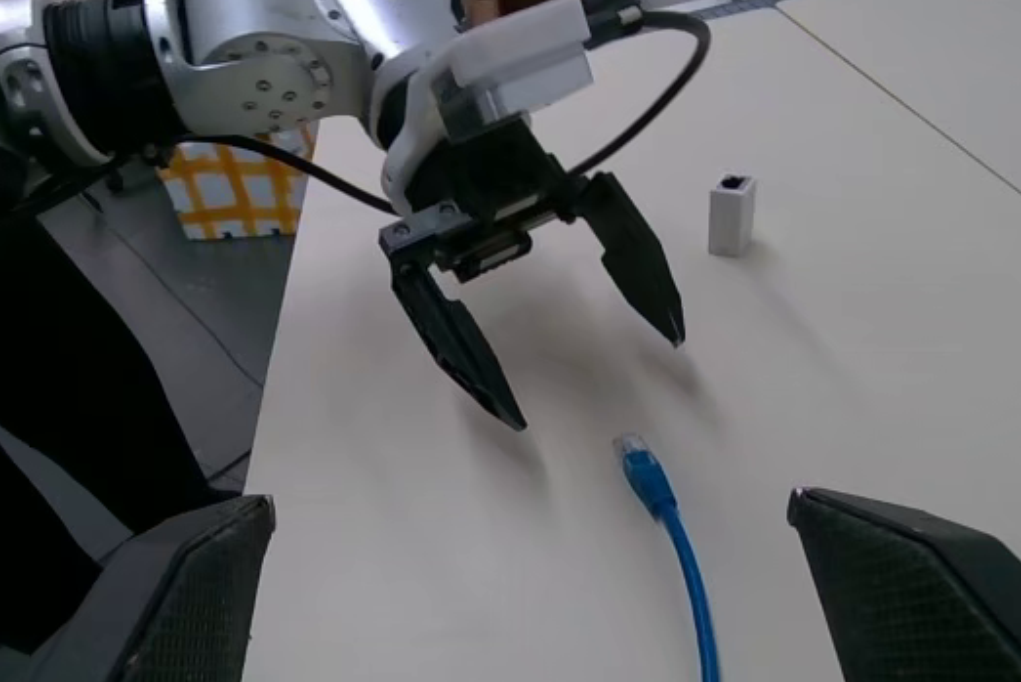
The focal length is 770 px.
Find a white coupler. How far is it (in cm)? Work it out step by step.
Position in the image: (735, 213)
Endpoints: (727, 257), (734, 175)
Apparent span = √((734 − 727)² + (257 − 175)²) = 82 px
True span ≈ 3.9 cm
Depth = focal length × true span ÷ apparent span = 770 × 3.9 ÷ 82 = 36.6 cm
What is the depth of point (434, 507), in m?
0.313
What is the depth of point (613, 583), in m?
0.270
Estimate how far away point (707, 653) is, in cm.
23.3
